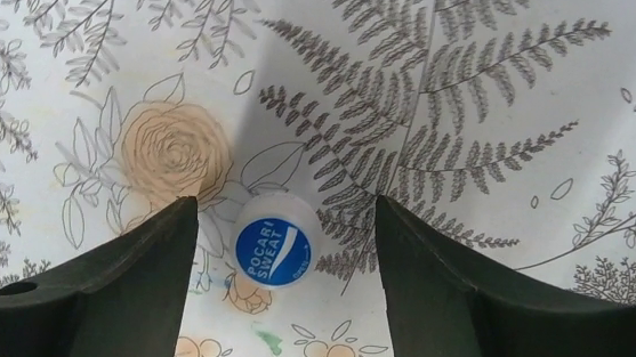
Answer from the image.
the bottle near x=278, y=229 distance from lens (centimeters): 14.0
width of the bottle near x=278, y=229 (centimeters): 2.8
